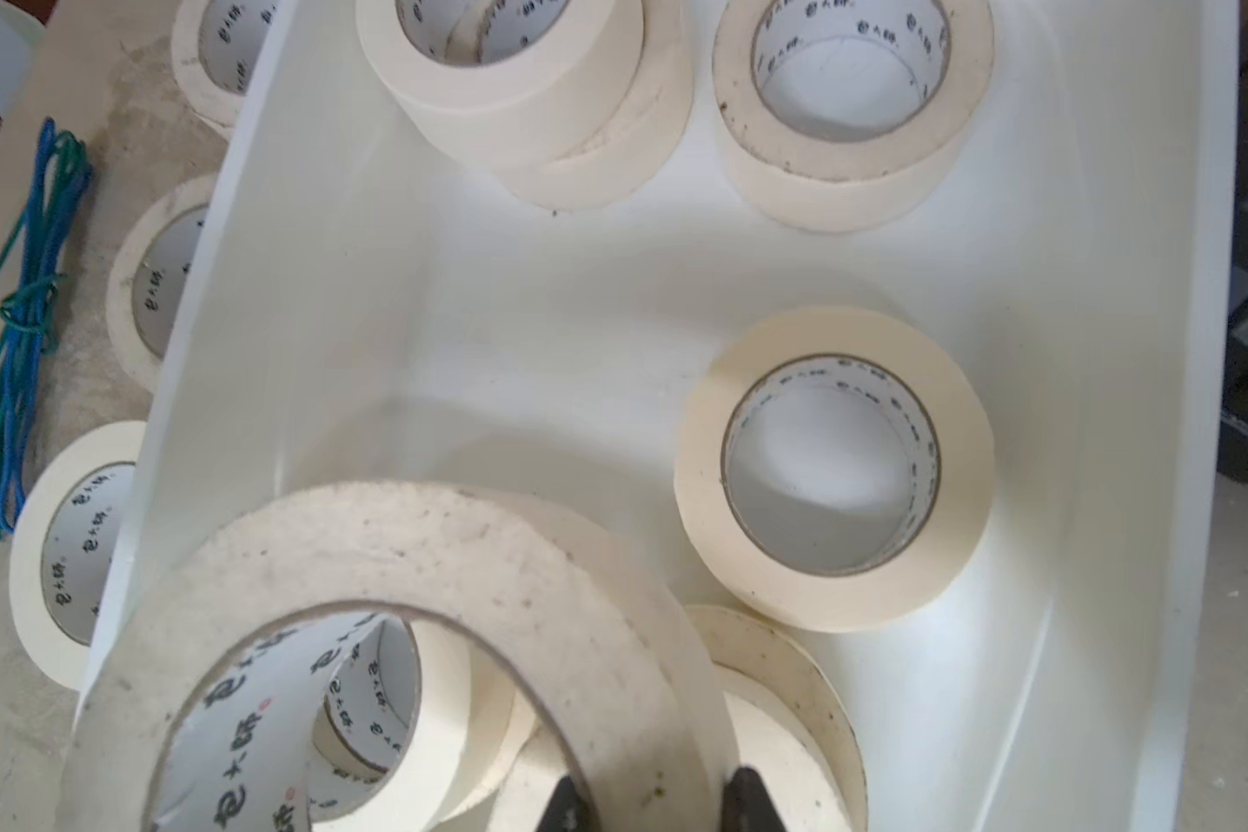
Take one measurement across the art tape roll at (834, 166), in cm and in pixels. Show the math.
Physical size ≈ 10.8 cm
Edge pixels: (714, 91), (985, 91)
Size in the image = 985 − 714 = 271 px
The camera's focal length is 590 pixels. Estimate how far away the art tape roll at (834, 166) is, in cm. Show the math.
Distance = focal length × physical size ÷ size in the image = 590 × 10.8 ÷ 271 = 23.5 cm
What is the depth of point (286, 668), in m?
0.115
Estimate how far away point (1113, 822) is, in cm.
15.1
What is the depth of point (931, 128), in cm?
23.4
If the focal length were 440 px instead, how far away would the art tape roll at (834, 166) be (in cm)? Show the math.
Distance = focal length × physical size ÷ size in the image = 440 × 10.8 ÷ 271 = 17.5 cm
